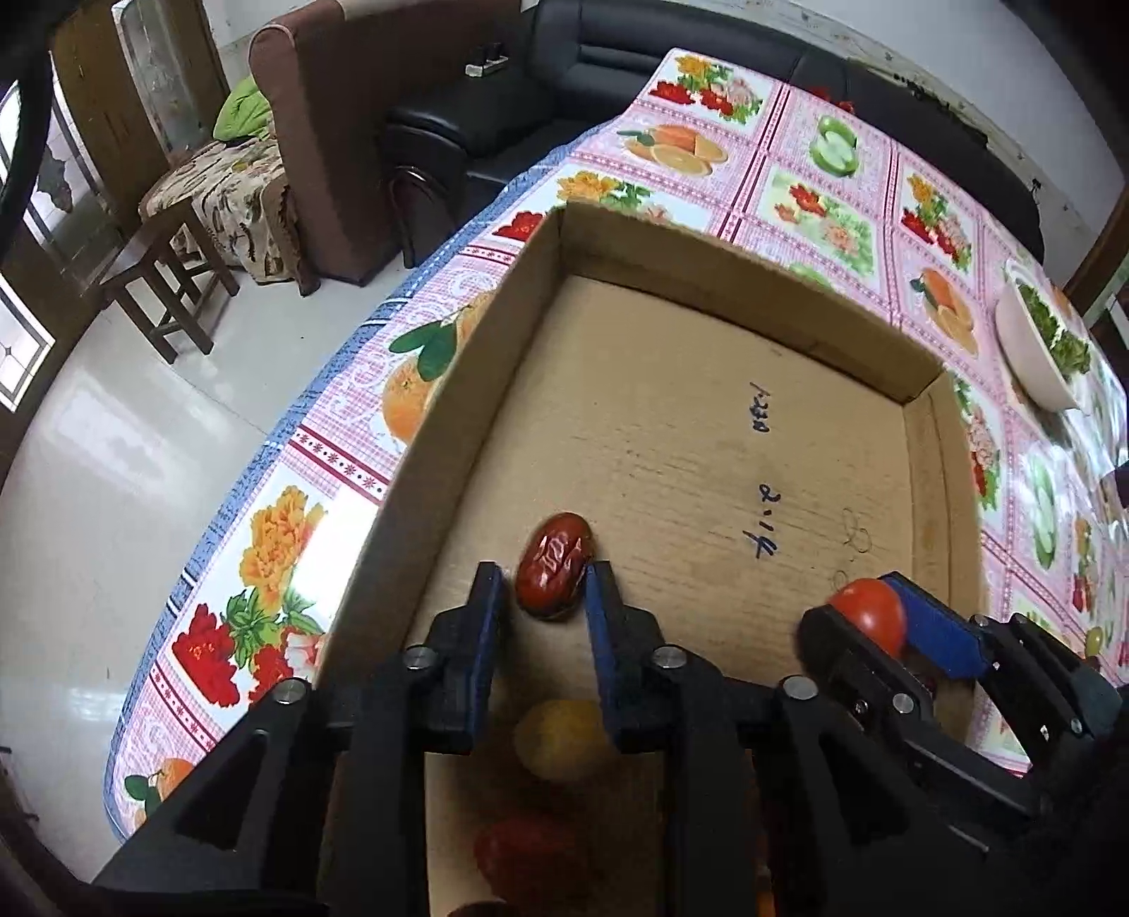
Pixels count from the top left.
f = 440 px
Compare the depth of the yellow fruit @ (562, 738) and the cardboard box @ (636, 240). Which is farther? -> The cardboard box
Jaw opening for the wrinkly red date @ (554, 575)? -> Roughly 1.8cm
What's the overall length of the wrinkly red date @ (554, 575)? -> Roughly 3.2cm
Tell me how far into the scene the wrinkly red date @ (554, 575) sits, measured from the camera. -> Roughly 11.2cm
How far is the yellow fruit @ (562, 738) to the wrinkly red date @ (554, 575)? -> Roughly 4.3cm
